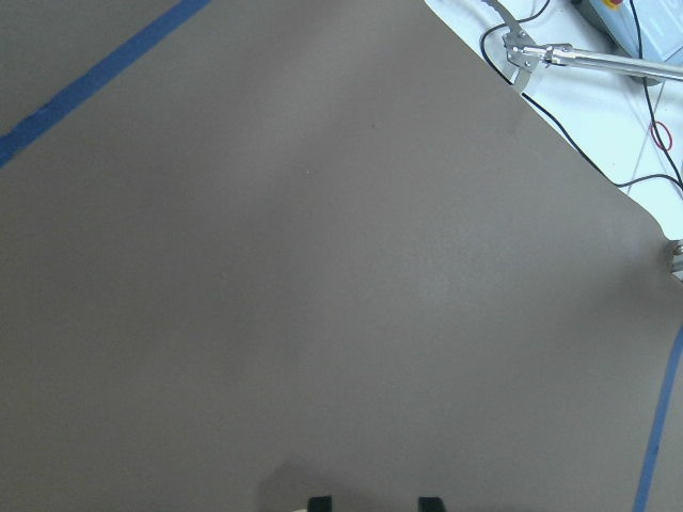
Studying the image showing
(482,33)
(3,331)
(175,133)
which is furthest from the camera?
(482,33)

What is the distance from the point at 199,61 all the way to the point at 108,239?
4.31 inches

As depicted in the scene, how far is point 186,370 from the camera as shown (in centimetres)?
21.9

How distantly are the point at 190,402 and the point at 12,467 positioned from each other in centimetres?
6.7

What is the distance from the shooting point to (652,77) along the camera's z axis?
59.1 centimetres

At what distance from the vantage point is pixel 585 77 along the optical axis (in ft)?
1.981

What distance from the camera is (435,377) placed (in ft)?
0.897

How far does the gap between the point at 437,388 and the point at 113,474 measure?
162 millimetres

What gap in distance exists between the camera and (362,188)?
0.942 feet

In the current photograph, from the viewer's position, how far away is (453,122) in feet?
1.092

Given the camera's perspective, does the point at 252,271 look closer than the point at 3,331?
No

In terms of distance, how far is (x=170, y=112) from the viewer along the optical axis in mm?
250

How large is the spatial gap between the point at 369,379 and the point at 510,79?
1.349 feet

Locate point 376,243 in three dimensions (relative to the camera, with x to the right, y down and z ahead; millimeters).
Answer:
(19, -9, 281)

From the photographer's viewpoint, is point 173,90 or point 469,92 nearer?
point 173,90

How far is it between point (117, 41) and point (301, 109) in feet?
0.324

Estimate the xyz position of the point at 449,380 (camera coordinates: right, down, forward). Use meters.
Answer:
(0.060, 0.068, 0.277)

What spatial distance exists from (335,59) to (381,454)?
229mm

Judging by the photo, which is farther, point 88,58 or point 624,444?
point 624,444

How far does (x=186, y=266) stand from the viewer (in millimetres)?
232

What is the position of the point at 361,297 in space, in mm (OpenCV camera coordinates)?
(10, 21, 267)

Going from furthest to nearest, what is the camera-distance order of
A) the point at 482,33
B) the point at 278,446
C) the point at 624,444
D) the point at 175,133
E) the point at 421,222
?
the point at 482,33 → the point at 624,444 → the point at 421,222 → the point at 175,133 → the point at 278,446

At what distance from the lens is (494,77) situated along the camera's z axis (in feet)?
1.194
